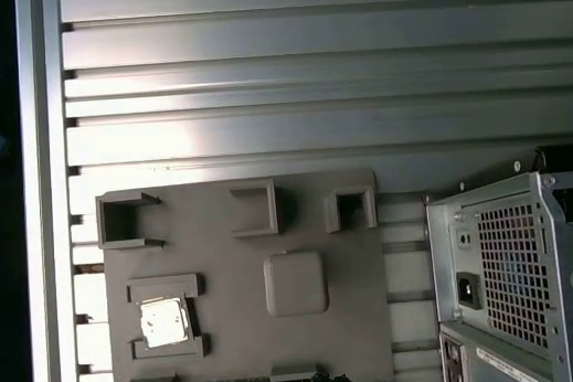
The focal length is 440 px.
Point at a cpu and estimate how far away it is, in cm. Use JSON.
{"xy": [163, 324], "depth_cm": 32.9}
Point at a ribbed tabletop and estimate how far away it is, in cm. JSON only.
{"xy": [279, 67], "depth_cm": 35.6}
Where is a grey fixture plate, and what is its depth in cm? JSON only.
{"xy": [225, 340], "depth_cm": 34.1}
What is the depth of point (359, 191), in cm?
31.0
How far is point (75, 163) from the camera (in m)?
0.35
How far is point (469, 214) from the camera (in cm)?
29.6
